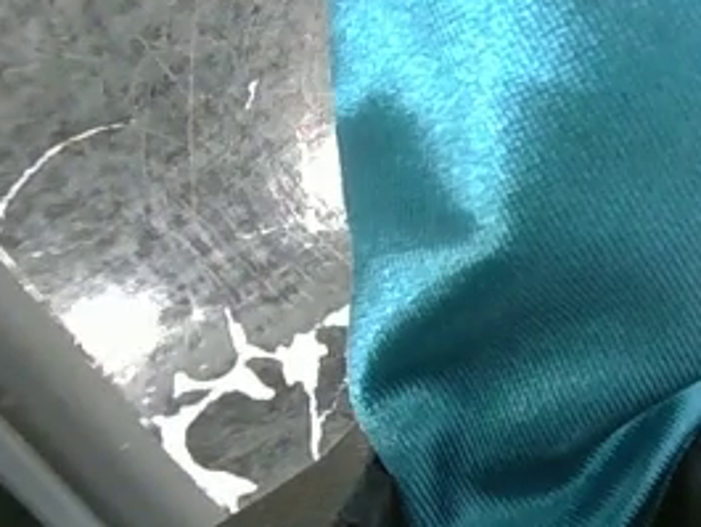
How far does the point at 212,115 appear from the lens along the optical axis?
0.484 ft

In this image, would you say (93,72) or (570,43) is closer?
(570,43)

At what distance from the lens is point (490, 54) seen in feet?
0.32

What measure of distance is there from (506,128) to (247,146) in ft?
0.19

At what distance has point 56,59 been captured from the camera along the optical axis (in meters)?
0.15

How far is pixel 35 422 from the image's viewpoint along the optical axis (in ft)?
0.62

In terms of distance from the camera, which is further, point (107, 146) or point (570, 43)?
point (107, 146)

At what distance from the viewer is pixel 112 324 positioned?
6.60 inches

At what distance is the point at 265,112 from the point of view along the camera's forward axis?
14.5cm

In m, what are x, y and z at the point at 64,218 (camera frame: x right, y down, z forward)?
(-0.041, -0.007, 0.162)

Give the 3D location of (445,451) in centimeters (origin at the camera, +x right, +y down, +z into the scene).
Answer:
(1.0, 1.9, 10.7)

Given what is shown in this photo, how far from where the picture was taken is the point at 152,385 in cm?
17.1

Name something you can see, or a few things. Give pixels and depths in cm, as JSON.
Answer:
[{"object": "cloth", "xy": [601, 157], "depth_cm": 9.6}]

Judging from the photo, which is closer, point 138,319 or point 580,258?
point 580,258

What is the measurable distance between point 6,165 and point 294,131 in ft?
0.14

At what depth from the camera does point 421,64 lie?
0.10 metres

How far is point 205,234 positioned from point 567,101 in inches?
2.93

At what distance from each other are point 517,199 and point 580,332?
15 mm
